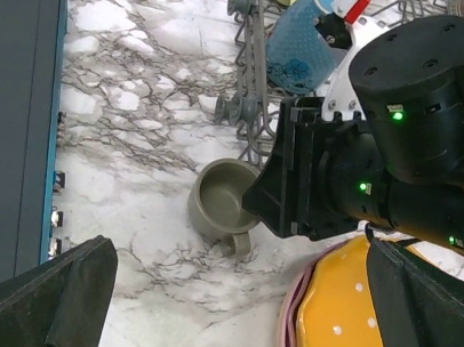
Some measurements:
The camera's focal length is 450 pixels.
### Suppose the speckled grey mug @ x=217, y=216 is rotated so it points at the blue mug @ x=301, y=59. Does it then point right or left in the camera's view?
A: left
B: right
B: right

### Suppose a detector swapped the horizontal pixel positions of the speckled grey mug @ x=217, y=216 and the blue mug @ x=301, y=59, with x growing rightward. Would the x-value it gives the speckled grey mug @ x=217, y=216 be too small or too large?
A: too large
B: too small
A: too large

